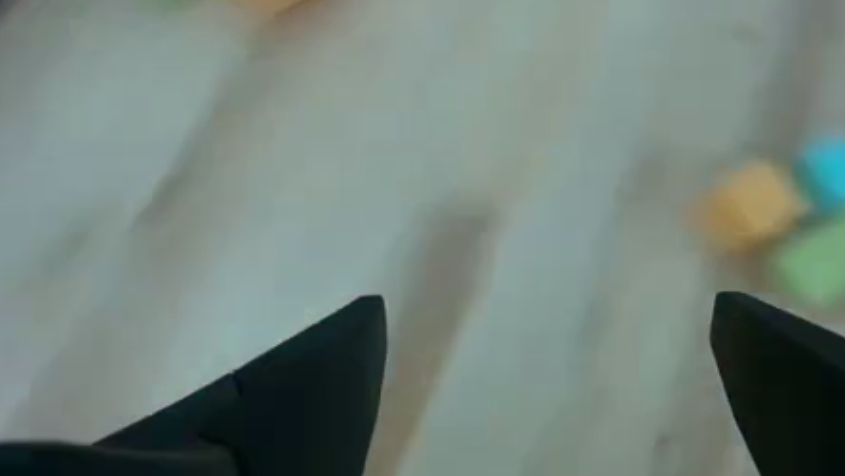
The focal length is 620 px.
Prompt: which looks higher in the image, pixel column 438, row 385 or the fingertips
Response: the fingertips

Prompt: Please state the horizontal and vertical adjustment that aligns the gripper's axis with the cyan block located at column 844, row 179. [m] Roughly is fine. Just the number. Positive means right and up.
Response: 0.15, -0.02

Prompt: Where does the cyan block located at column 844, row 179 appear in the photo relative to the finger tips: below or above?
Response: above

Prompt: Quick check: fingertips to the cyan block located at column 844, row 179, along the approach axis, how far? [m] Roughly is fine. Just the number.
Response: 0.17

